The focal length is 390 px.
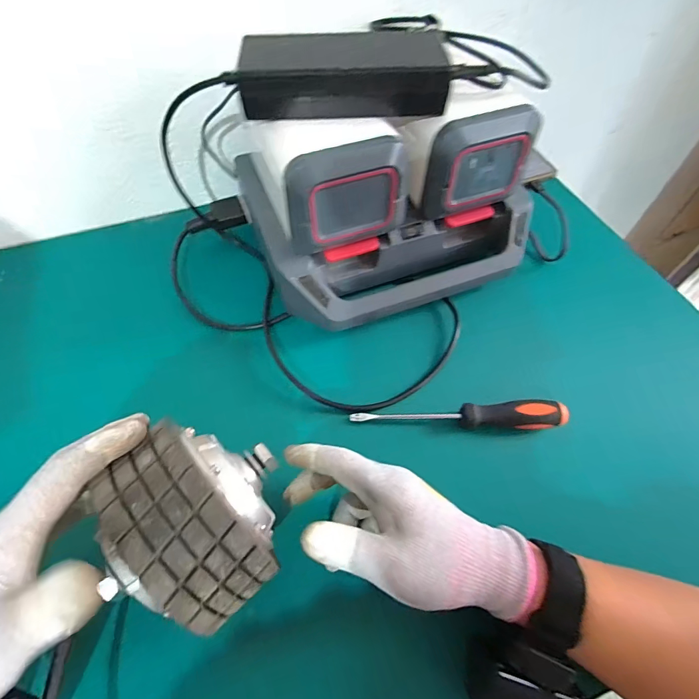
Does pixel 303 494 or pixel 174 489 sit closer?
pixel 174 489

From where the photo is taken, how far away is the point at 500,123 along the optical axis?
35.0 centimetres

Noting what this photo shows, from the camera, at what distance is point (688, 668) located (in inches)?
9.38

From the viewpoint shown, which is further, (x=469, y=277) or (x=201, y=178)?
(x=201, y=178)

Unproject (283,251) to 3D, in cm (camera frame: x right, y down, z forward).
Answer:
(-6.3, -9.4, 37.8)

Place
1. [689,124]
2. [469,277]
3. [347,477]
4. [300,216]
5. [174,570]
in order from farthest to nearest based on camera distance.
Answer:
[689,124] > [469,277] > [300,216] > [347,477] > [174,570]

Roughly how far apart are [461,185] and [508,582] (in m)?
0.323

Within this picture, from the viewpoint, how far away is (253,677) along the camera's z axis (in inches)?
10.73

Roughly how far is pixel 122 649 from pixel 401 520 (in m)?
0.218

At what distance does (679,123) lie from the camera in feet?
2.601

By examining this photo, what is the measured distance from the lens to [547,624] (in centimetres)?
23.8

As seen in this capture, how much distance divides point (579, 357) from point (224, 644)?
56.3cm

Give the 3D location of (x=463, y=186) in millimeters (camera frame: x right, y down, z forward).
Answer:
(107, -154, 370)

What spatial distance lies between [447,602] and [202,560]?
0.466 ft

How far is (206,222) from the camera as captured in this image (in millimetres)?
460

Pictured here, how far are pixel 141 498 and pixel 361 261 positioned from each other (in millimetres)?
295

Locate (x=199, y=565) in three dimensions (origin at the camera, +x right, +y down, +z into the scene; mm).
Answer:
(-79, 113, 207)

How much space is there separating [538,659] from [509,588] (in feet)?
0.153

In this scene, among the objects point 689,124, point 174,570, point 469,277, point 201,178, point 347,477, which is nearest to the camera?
point 174,570

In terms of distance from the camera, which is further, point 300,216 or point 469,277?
point 469,277

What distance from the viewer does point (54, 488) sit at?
0.205 metres

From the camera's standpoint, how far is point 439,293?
1.431 ft

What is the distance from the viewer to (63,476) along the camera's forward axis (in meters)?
0.209
